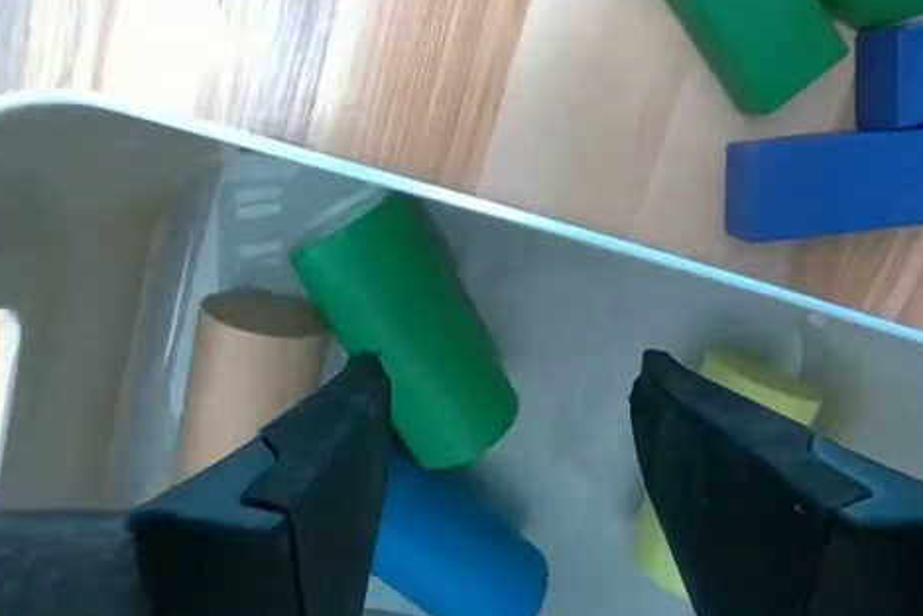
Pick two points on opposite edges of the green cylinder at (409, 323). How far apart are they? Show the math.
Physical size ~ 6.2 cm
Endpoints: (351, 222), (482, 451)
Size in the image = sqrt((482 - 351)**2 + (451 - 222)**2) = 264 px
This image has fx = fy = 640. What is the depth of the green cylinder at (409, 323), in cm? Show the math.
Distance from the camera = focal length * physical size / size in the image = 640 * 6.2 / 264 = 15.0 cm
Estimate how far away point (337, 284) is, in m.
0.140
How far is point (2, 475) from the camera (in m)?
0.115
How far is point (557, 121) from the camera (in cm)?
16.1
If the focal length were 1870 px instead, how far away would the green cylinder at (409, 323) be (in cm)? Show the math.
Distance from the camera = focal length * physical size / size in the image = 1870 * 6.2 / 264 = 43.9 cm
